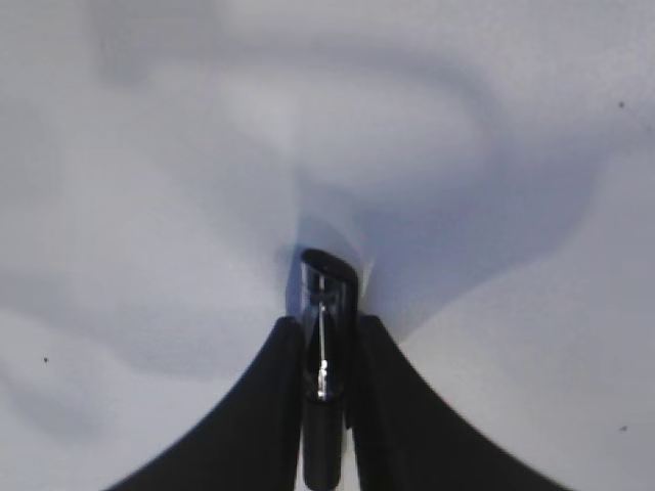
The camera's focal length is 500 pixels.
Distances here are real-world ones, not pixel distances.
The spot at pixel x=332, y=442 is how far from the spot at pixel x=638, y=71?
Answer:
102 mm
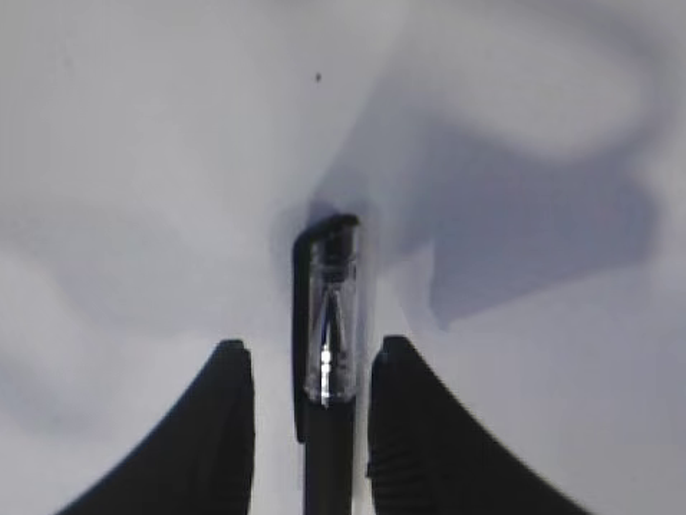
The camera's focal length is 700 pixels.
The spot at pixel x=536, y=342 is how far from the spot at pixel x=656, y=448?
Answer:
31 mm
